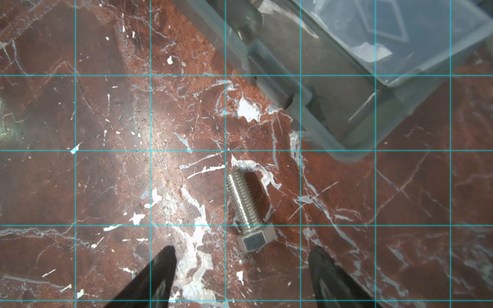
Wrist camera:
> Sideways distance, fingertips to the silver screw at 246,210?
0.2 inches right
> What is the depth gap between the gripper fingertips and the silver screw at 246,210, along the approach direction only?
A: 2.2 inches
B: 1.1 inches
B
